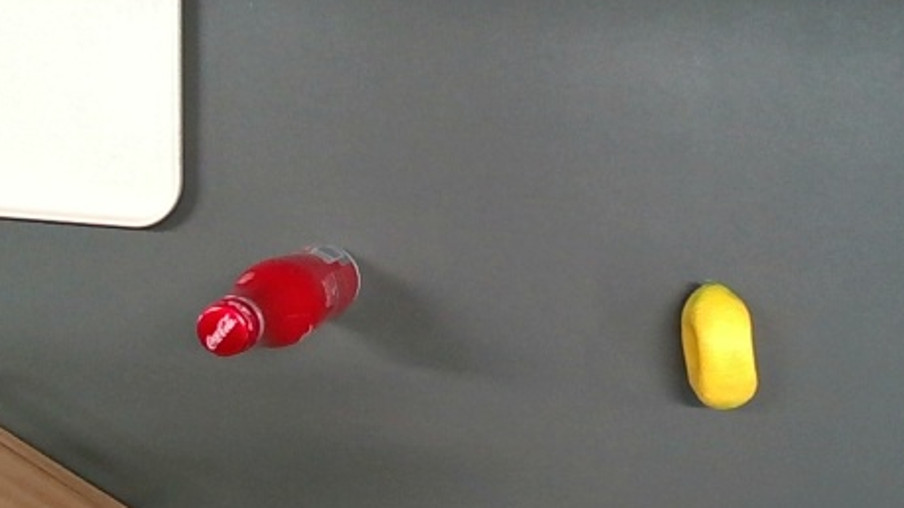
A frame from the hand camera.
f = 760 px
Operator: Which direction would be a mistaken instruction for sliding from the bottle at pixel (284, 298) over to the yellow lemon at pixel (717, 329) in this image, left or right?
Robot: left
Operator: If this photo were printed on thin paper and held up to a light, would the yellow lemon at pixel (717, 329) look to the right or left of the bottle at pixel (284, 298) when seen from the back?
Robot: left
